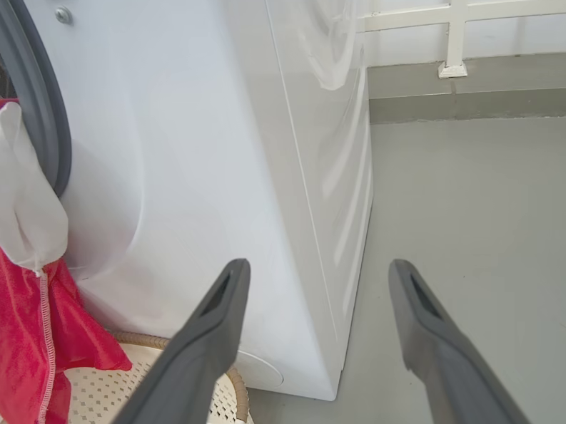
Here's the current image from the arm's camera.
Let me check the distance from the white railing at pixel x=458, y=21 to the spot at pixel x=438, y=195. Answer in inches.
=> 19.3 in
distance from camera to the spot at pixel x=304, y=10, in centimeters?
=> 24.3 cm
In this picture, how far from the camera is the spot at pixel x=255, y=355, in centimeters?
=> 37.4 cm
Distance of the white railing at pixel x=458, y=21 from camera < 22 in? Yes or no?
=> no
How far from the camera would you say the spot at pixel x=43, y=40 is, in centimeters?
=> 20.8 cm
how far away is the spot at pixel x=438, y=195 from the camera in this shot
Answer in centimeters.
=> 66.5 cm
